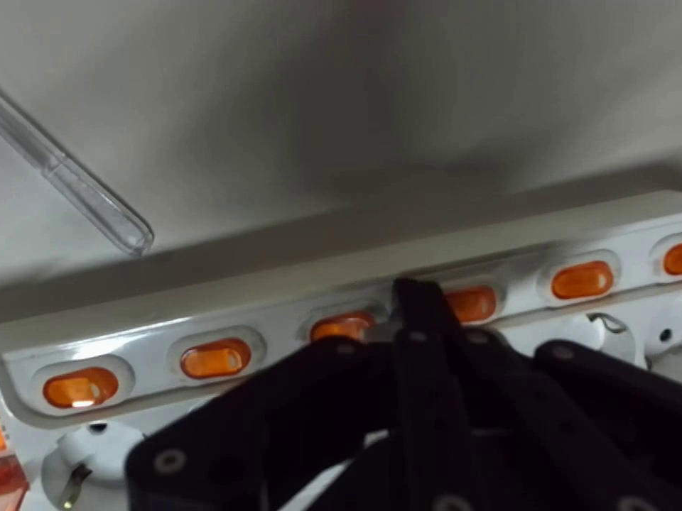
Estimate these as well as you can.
depth from camera for pixel (x=423, y=235)
1: 42.5 centimetres
2: 9.8 centimetres
3: 88.6 centimetres
4: 20.4 centimetres
Answer: 4
Give the depth of pixel (x=543, y=48) relative to the camera.
1: 1.9 centimetres
2: 8.8 centimetres
3: 19.0 centimetres
4: 4.0 centimetres
Answer: 3
please estimate depth for pixel (x=469, y=149)
1: 11.6 centimetres
2: 6.9 centimetres
3: 19.7 centimetres
Answer: 3
What's the 3D distance pixel (x=469, y=149) to pixel (x=423, y=235)?
1: 3.6 centimetres
2: 1.9 centimetres
Answer: 1
